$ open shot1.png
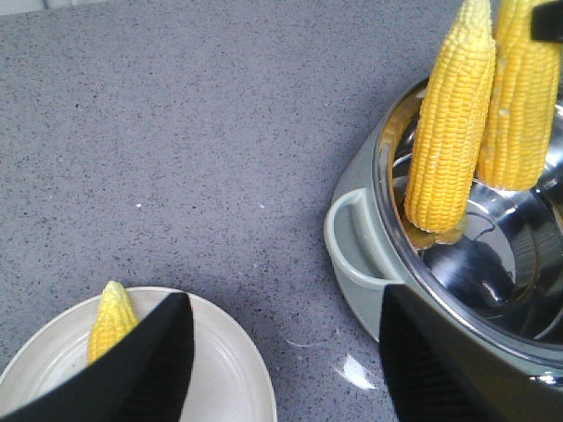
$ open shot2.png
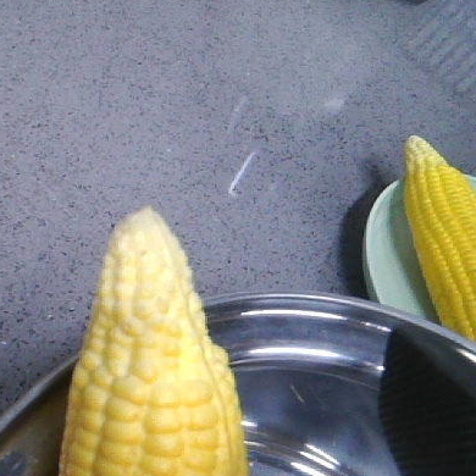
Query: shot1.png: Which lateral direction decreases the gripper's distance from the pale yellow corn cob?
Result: right
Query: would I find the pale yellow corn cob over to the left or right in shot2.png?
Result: left
